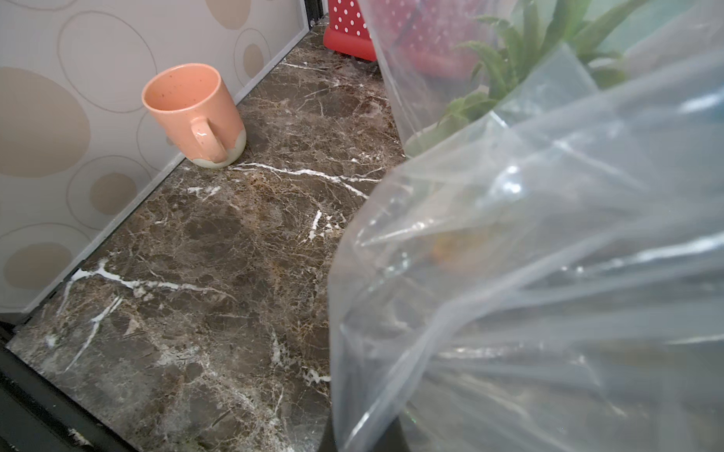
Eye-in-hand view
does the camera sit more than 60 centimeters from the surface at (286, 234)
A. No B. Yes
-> A
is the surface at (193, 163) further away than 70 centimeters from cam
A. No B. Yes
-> A
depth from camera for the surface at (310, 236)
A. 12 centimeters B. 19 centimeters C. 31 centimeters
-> C
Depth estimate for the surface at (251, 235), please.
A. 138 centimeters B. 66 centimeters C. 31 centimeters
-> C
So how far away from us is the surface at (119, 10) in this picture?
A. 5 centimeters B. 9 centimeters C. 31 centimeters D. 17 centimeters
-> C
